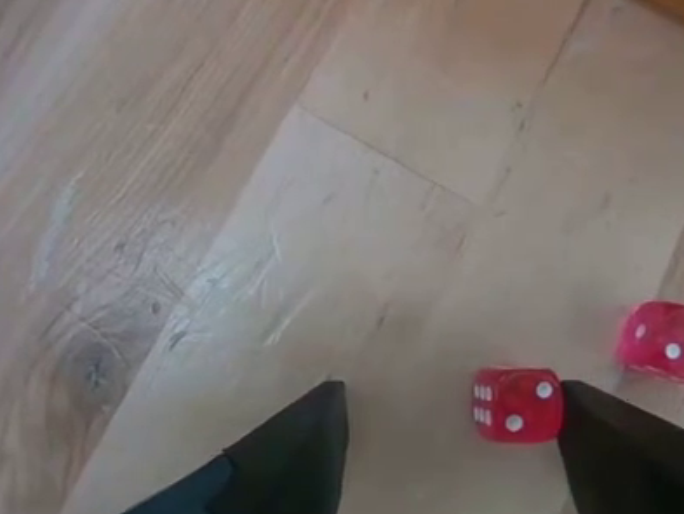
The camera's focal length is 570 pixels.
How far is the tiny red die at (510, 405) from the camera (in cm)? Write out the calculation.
Real size ~ 1.7 cm
Edge pixels: (472, 405), (563, 405)
Apparent size = 563 - 472 = 91 px
Distance = focal length * real size / apparent size = 570 * 1.7 / 91 = 10.6 cm
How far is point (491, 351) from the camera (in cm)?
11.7
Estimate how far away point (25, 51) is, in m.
0.104
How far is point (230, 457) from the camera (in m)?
0.073
